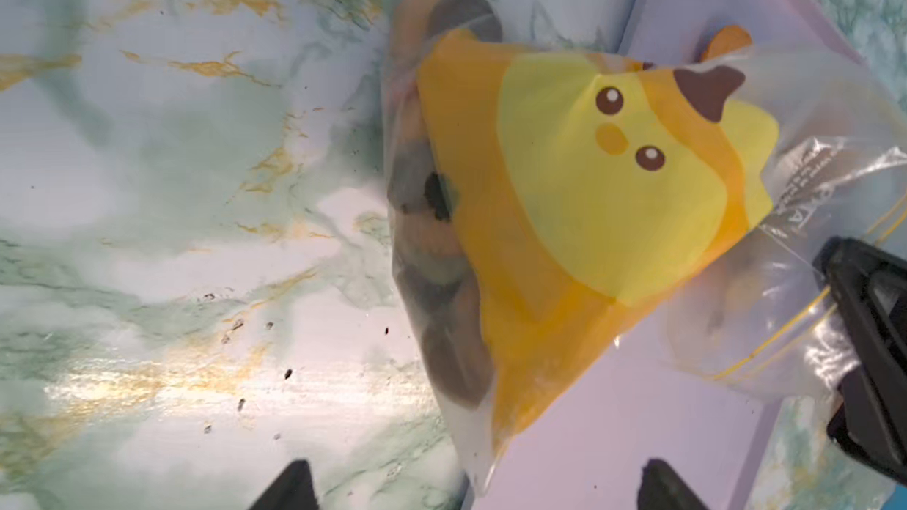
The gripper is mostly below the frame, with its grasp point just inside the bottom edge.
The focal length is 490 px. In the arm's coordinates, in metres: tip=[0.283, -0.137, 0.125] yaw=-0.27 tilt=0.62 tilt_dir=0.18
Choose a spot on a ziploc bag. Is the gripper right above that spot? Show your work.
Ziploc bag: at (578, 171)
Going straight down, the gripper lands at: (306, 291)
Error right in the image ≈ 0.048 m
Error up in the image ≈ 0.052 m
Image right, in the arm's axes = (cos(yaw), sin(yaw)) = (cos(-0.27), sin(-0.27)) = (0.964, -0.267)
Image up, in the arm's axes = (-sin(yaw), cos(yaw)) = (0.267, 0.964)
Move = error right × image right + error up × image up = 0.048 × (0.964, -0.267) + 0.052 × (0.267, 0.964) = (0.060, 0.037) m
Target = tip + move = (0.283, -0.137) + (0.060, 0.037) = (0.343, -0.100) m
Length of the move = √(0.060² + 0.037²) = 0.070 m
Lined up (within 0.02 m)? 0.070 ≥ 0.02, so no
